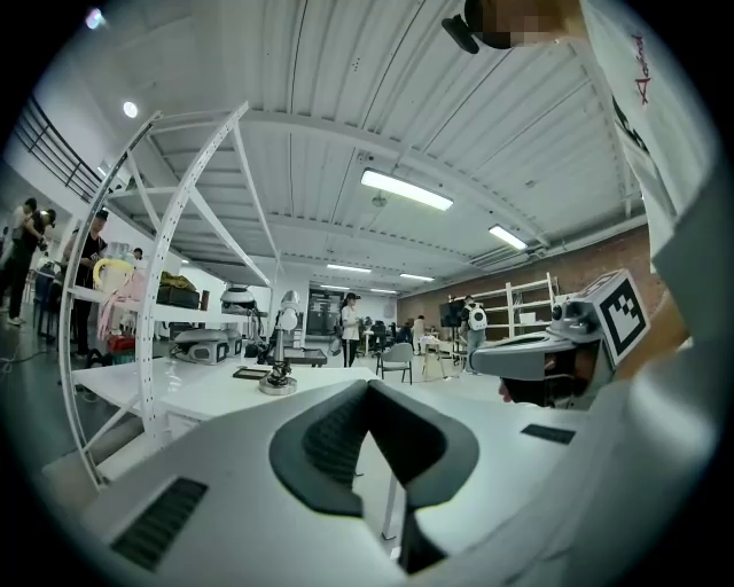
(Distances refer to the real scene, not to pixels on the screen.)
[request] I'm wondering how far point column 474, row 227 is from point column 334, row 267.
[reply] 3.31 meters
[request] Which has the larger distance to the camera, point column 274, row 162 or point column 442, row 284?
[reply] point column 442, row 284
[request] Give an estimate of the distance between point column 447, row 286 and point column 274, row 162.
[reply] 5.29 meters
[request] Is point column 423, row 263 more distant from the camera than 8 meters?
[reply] no
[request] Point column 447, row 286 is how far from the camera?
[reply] 5.15 meters
